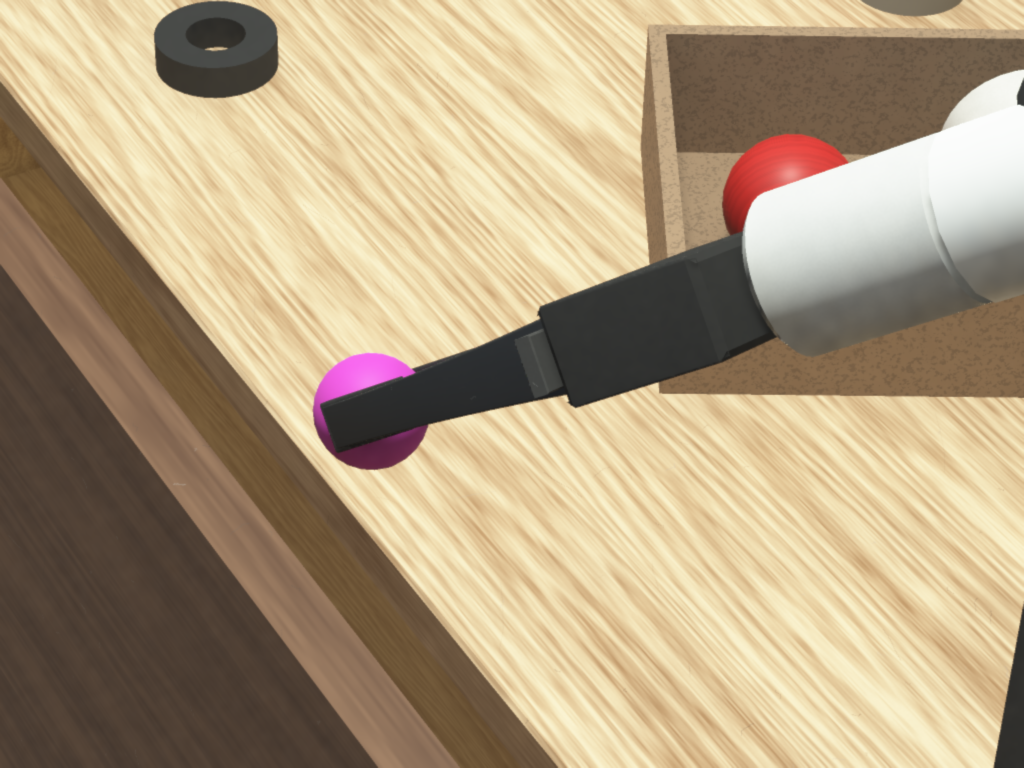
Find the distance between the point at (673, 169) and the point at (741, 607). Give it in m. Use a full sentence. The direct distance between the point at (673, 169) and the point at (741, 607) works out to 0.23 metres.
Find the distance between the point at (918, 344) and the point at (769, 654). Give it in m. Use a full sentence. The direct distance between the point at (918, 344) and the point at (769, 654) works out to 0.19 metres.
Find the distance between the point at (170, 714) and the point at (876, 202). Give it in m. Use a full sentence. The direct distance between the point at (170, 714) and the point at (876, 202) works out to 0.31 metres.
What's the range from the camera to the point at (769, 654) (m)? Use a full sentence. The point at (769, 654) appears at a camera distance of 1.25 metres.
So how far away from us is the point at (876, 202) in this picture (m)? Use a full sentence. From the lens, the point at (876, 202) is about 0.87 metres away.
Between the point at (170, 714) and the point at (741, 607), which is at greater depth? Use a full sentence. For the point at (170, 714) versus the point at (741, 607), the deeper object is the point at (741, 607).
